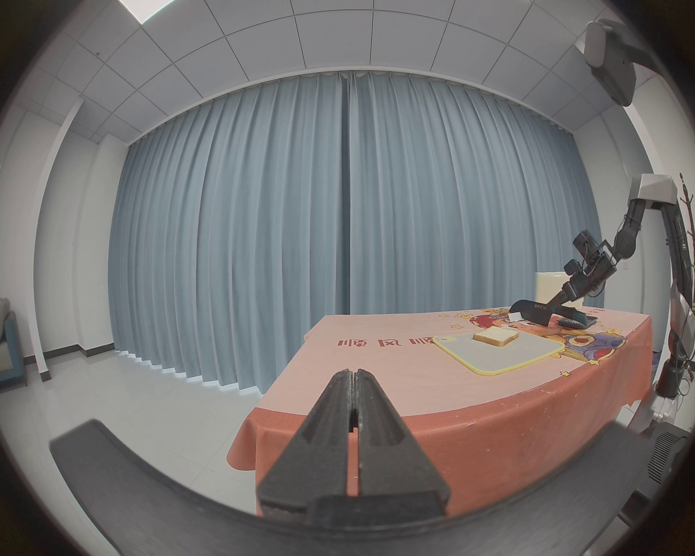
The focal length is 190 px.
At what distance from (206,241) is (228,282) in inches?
15.25

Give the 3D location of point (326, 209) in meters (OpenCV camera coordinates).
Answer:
(-0.137, -0.459, 1.219)

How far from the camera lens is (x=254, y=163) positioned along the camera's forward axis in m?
1.251

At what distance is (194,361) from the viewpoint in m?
1.290

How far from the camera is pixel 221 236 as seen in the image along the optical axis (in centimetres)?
126.2

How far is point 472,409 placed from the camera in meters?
0.165

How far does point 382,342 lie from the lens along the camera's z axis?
1.390 ft

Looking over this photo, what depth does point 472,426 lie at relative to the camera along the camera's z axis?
14.2 centimetres

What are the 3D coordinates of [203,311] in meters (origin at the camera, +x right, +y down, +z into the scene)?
(-1.142, 0.275, 1.271)

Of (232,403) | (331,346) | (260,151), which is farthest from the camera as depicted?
(260,151)

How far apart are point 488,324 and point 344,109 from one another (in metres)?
1.760

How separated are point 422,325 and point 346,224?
868 millimetres

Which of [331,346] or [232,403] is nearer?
[331,346]

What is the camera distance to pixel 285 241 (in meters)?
1.246

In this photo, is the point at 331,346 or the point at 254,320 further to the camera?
the point at 254,320

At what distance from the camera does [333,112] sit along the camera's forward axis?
1.215 metres

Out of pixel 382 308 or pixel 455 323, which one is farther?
pixel 382 308

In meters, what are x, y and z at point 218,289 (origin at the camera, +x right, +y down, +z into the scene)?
(-0.978, 0.094, 1.268)

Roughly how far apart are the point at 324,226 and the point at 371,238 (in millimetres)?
320

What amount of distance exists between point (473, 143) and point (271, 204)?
171.8cm

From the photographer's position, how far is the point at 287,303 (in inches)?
49.39

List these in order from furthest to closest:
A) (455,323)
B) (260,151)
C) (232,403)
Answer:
(260,151) → (232,403) → (455,323)

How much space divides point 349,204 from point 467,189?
0.932 m
